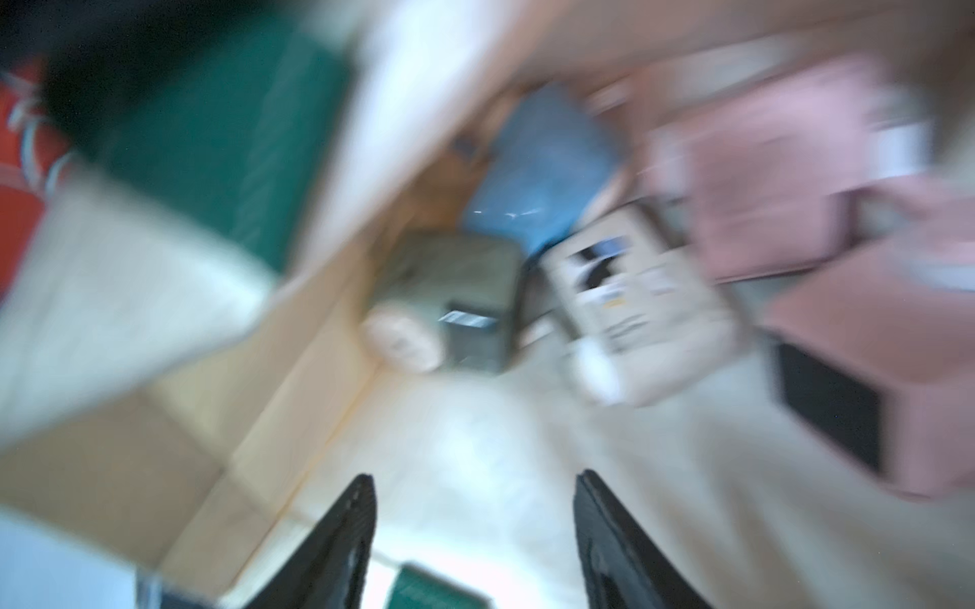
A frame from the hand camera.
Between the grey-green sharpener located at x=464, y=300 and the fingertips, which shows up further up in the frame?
the grey-green sharpener located at x=464, y=300
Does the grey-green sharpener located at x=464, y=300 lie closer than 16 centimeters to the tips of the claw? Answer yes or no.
yes
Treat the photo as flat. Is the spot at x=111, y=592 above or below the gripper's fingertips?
below
